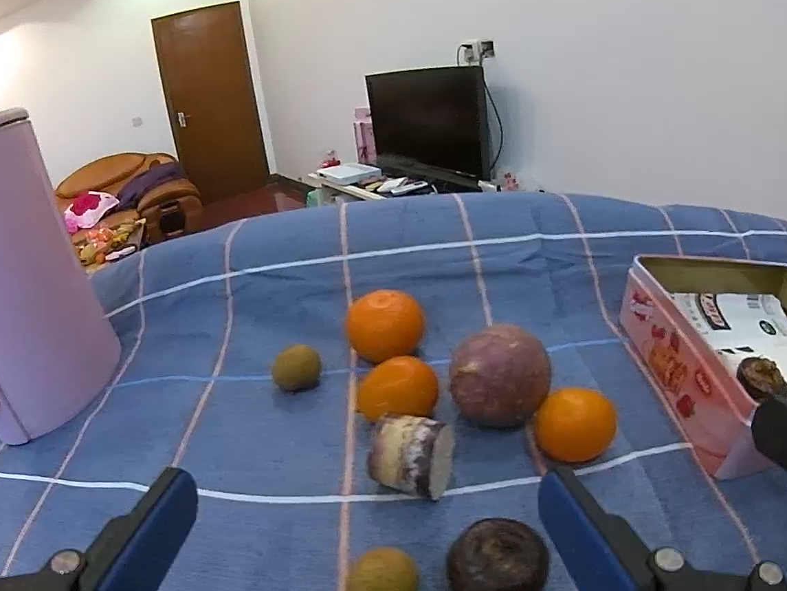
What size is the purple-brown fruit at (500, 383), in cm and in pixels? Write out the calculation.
Actual size: about 4.7 cm
Edges: (500, 324), (500, 427)
Apparent size = 427 - 324 = 103 px
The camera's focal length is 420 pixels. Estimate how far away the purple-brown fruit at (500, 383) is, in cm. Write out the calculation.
Depth = focal length * actual size / apparent size = 420 * 4.7 / 103 = 19.2 cm
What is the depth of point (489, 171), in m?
1.410
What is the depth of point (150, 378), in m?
0.266
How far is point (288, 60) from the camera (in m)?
2.797
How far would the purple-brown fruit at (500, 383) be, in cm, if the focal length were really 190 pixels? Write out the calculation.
Depth = focal length * actual size / apparent size = 190 * 4.7 / 103 = 8.7 cm
